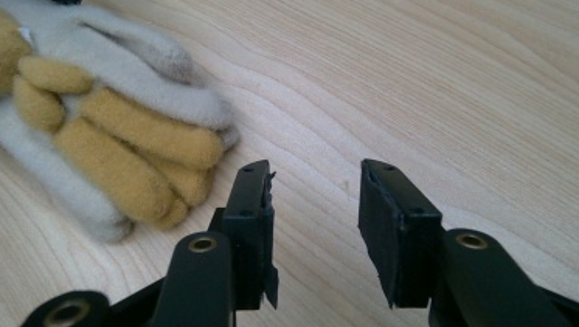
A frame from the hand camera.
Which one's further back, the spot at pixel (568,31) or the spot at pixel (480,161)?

spot at pixel (568,31)

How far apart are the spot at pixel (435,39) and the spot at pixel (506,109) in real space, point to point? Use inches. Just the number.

2.2

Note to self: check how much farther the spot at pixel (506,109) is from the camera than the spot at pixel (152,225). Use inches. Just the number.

0.9

